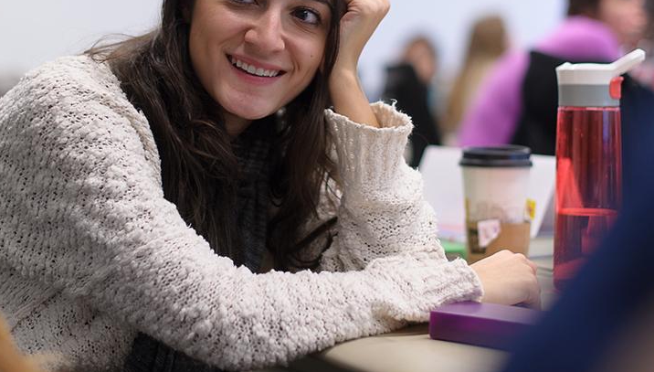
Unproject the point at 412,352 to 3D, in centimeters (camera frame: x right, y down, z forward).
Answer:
(10, 19, 117)

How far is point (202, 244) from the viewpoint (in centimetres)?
122

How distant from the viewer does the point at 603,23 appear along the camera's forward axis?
3.80m

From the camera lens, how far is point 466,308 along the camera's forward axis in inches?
49.8

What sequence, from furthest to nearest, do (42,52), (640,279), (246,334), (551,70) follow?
(42,52) → (551,70) → (246,334) → (640,279)

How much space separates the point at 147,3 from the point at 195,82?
201 inches

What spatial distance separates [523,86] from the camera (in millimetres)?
3291

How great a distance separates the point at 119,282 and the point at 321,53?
1.78ft

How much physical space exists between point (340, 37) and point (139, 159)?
45cm

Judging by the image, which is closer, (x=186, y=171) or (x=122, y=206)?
(x=122, y=206)

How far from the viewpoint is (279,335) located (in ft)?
3.94

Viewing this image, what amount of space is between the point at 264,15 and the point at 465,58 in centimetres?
407

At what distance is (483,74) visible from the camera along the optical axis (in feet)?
17.3

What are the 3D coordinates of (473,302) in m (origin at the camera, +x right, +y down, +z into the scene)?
(0.19, 0.15, 1.33)

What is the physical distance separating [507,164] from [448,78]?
5622mm

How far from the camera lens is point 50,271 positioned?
127 centimetres

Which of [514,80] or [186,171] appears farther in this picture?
[514,80]

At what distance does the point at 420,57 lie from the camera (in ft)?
22.3

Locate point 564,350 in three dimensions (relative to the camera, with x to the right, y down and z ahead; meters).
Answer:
(0.10, 0.07, 0.43)

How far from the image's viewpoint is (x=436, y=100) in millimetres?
6906

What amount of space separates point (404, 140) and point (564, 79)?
27cm

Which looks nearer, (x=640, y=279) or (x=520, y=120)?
(x=640, y=279)

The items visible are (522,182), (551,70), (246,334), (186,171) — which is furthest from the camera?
(551,70)
